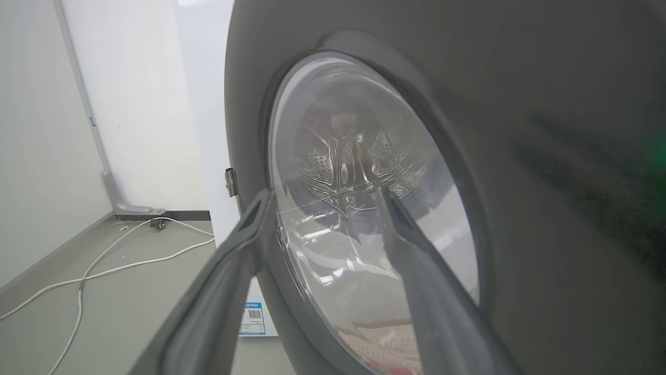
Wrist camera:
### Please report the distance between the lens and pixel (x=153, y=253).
Approximately 95.6 centimetres

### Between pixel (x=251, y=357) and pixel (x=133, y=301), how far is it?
Approximately 44.1 centimetres

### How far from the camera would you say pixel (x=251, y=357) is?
Approximately 60.0 centimetres

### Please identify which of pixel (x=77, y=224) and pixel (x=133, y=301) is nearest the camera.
Pixel (x=133, y=301)

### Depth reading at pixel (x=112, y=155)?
Approximately 101.9 centimetres

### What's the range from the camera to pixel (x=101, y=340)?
Approximately 63.1 centimetres

